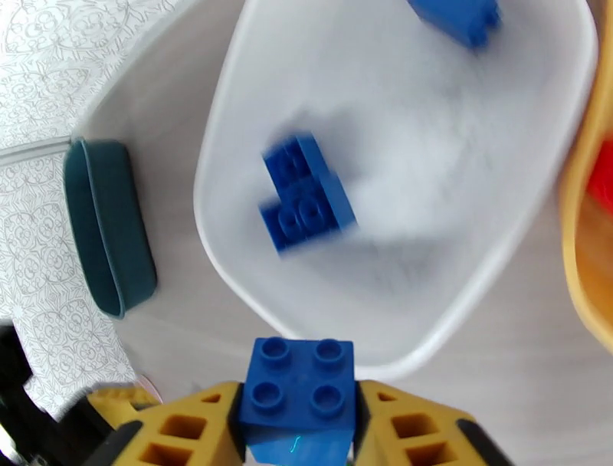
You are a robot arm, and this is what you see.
Is the dark teal tub at (109, 234) on the right-hand or left-hand side of the blue lego at (464, 20) in this picture?
Answer: Left.
Which way in the image, up or down, should the robot move the square blue brick at (301, 382) to put it at the blue lego at (464, 20)?
Answer: Up.
To get the square blue brick at (301, 382) to the dark teal tub at (109, 234), which way does it have to go in the frame: down or up?
Answer: Up.
Which direction, right or left, would a robot push the square blue brick at (301, 382) to get it to the dark teal tub at (109, 234)?
Answer: Left.
Moving the dark teal tub at (109, 234) so it sits at the blue lego at (464, 20): farther from the camera, or closer to the camera?
Answer: Closer.
What is the depth of the square blue brick at (301, 382) relative to the dark teal tub at (109, 234), as seen from the camera: farther or closer?
Answer: Closer.
